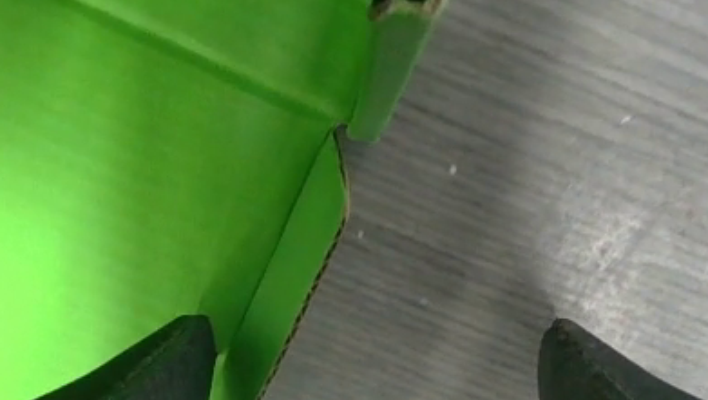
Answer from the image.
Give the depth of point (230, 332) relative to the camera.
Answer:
About 153 mm
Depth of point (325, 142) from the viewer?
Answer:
About 145 mm
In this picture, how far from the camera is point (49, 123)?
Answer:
About 148 mm
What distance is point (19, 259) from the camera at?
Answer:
About 152 mm
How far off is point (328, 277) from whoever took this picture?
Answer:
About 150 mm
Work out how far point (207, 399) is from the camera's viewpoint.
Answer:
About 150 mm
